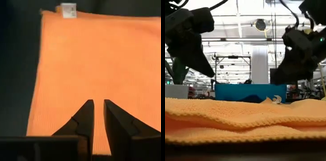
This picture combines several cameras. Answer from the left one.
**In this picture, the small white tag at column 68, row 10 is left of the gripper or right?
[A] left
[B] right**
A

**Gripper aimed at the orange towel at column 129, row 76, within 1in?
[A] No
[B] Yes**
A

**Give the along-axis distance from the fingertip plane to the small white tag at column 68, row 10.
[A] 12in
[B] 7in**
B

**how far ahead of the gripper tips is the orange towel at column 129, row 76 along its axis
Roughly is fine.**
4in.

